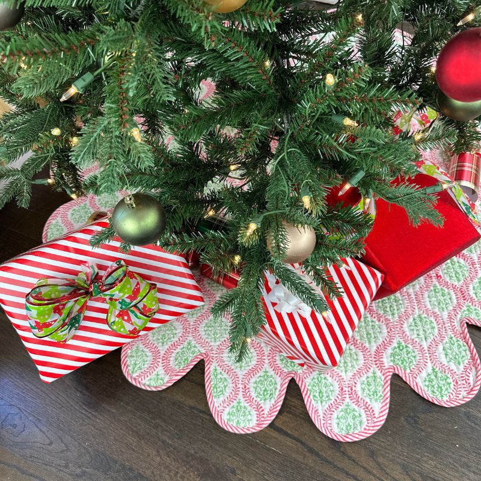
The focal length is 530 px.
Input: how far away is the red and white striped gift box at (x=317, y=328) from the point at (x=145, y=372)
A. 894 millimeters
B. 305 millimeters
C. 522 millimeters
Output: B.
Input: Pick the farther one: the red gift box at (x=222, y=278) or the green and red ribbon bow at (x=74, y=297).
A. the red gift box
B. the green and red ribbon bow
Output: A.
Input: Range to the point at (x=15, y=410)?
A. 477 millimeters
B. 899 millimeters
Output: B.
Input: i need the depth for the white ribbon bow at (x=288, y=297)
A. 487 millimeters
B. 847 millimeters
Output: B.
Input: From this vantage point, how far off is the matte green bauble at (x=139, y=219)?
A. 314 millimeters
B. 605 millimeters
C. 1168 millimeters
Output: B.
